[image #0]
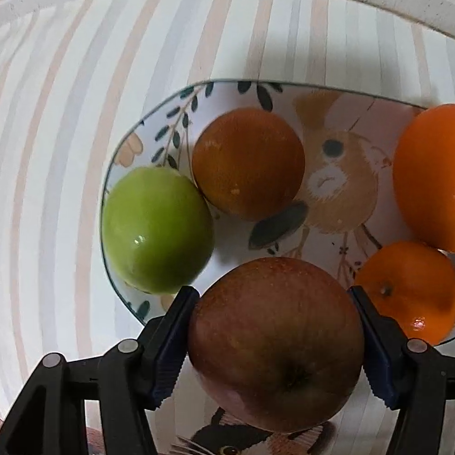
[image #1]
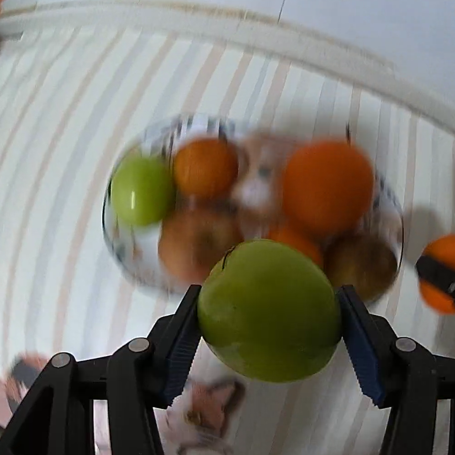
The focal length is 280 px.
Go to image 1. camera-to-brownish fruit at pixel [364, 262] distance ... 20.0 centimetres
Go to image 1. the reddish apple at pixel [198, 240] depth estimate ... 17.7 centimetres
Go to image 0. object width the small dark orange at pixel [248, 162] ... 4.9 centimetres
